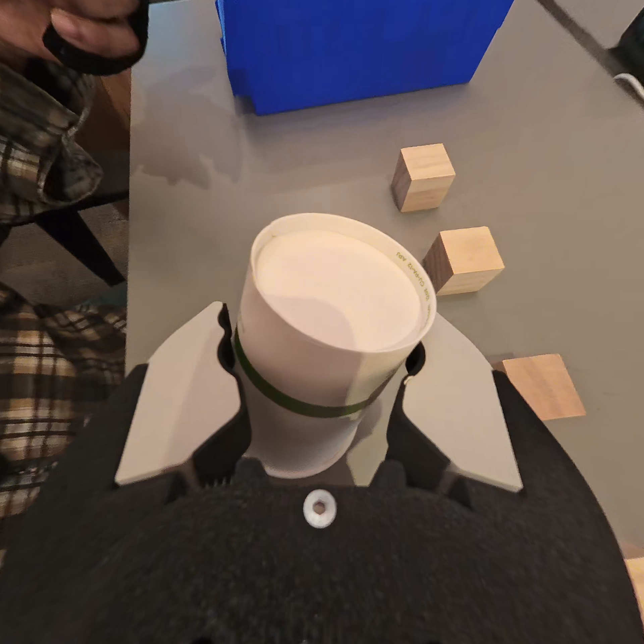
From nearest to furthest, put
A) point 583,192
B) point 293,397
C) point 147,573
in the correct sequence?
point 147,573
point 293,397
point 583,192

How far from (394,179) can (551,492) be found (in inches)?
10.92

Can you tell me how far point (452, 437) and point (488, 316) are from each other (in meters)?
0.20

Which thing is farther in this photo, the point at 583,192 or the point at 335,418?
the point at 583,192

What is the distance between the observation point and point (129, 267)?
0.25m

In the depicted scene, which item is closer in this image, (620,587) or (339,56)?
(620,587)

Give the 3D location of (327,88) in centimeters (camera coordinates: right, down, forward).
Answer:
(0.6, -26.1, 30.2)

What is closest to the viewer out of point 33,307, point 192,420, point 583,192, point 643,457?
point 192,420

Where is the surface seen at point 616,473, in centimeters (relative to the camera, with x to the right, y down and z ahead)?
(20.2, 10.4, 18.5)

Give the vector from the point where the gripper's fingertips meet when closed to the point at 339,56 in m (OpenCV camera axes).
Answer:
(0.017, -0.260, 0.130)

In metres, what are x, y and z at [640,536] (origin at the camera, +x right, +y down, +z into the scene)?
(0.203, 0.137, 0.172)

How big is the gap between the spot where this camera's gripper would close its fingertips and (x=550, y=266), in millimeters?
231

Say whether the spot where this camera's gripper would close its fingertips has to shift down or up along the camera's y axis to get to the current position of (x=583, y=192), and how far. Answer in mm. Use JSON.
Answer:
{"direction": "up", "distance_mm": 121}

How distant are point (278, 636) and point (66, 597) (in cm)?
3.4

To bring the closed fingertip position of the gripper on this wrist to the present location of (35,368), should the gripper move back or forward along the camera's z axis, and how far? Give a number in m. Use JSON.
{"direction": "forward", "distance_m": 0.094}

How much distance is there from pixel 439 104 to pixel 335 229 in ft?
1.08

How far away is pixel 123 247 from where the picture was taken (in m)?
1.14

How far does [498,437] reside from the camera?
0.07 meters

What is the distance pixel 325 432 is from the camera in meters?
0.11

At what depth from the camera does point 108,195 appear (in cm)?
34.7

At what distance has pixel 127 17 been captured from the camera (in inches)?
6.27

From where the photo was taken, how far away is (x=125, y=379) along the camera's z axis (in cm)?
8.0

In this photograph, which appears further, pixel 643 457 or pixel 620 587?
pixel 643 457

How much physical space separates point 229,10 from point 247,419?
0.33 m

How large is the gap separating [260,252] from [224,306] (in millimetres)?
35

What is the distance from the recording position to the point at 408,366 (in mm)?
105

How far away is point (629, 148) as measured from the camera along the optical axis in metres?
0.29
